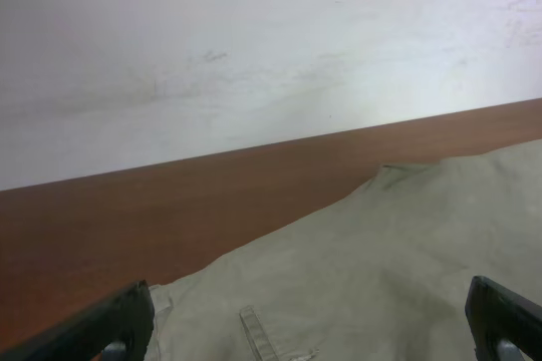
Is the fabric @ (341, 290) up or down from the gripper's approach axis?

You'd move down.

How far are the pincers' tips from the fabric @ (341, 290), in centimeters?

About 22.8 cm straight-line.

